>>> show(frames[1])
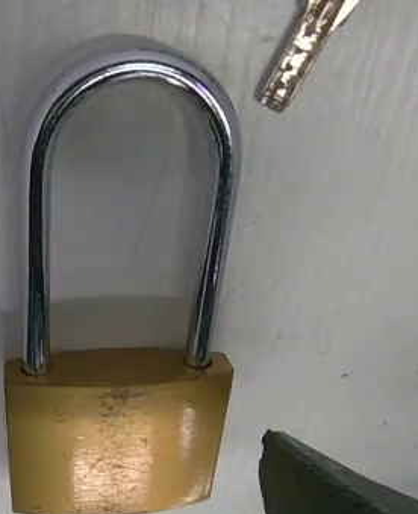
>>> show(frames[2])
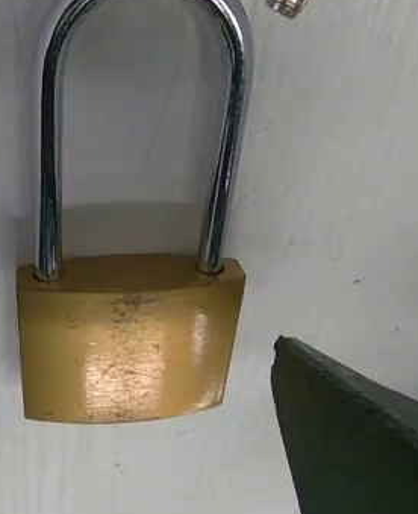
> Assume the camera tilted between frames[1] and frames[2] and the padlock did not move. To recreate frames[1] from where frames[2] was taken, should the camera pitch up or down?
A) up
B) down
A
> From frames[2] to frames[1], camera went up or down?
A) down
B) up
B
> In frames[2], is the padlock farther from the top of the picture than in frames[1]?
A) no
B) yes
A
